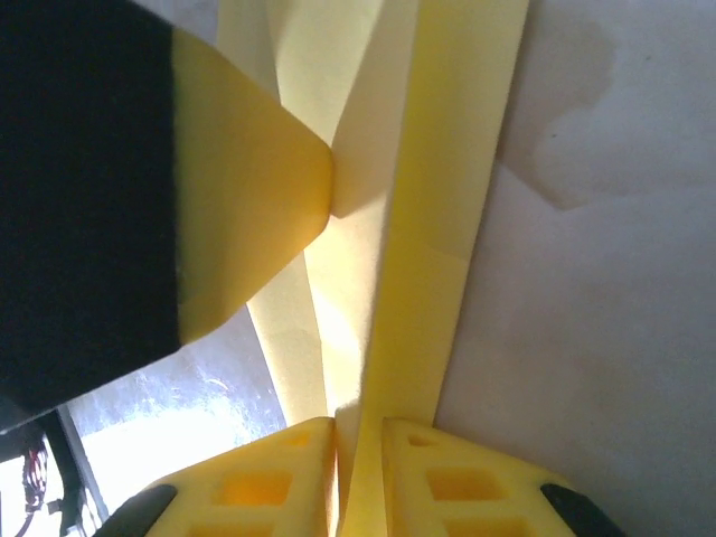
From the camera's point of view, is point x=281, y=427 or point x=629, y=422 farther away?
point x=281, y=427
Compute the depth of the paper at x=448, y=168 in camera coordinates.
about 7.9 cm
Tell me the distance from the viewpoint to point x=406, y=88.
about 8.1 cm
Point x=308, y=406 closer than 8 cm to the lens? (yes/no)
no
